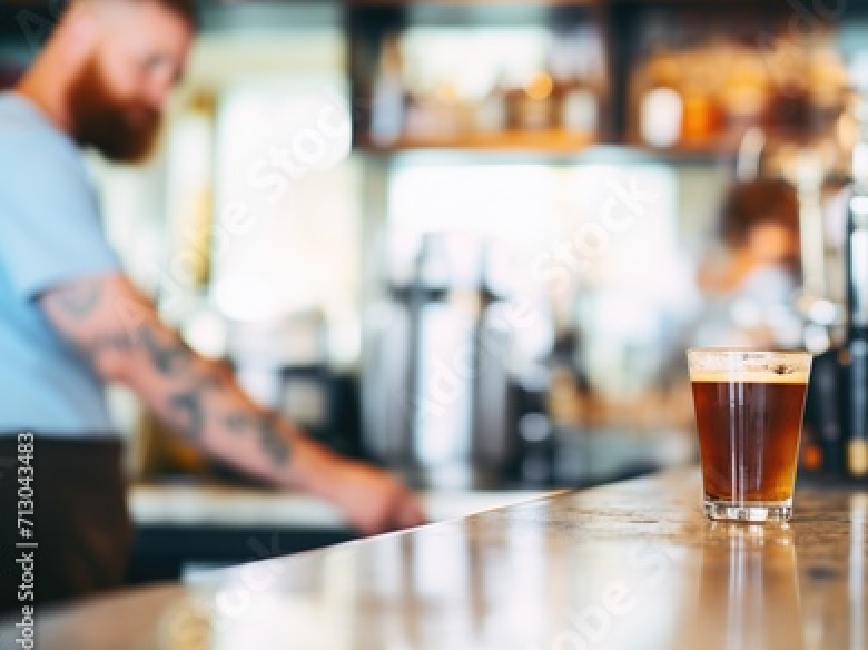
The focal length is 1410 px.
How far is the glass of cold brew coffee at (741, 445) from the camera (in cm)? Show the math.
Edges: (747, 349), (747, 521)
Real span ≈ 12.1 cm
Span in pixels = 521 - 349 = 172 px
Distance from the camera = focal length × real span / span in pixels = 1410 × 12.1 / 172 = 99.2 cm
